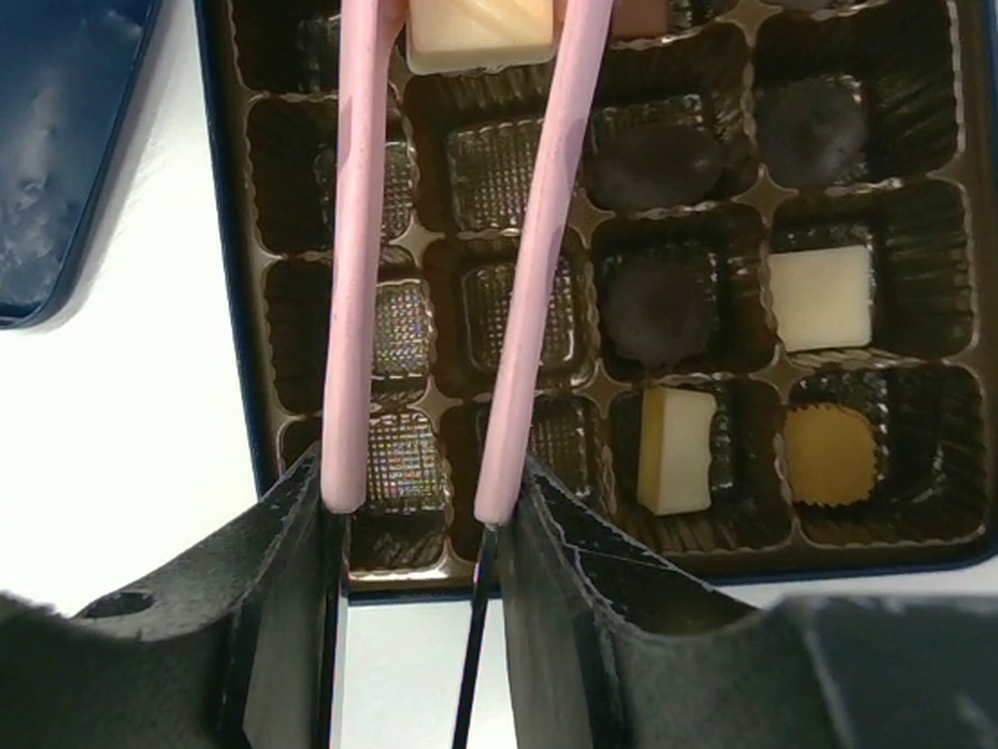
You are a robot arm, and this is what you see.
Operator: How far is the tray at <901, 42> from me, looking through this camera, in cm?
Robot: 18.2 centimetres
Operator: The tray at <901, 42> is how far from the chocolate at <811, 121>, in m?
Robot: 0.025 metres
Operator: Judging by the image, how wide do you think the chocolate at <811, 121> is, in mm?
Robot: 27 millimetres
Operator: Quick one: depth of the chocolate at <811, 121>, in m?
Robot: 0.196 metres
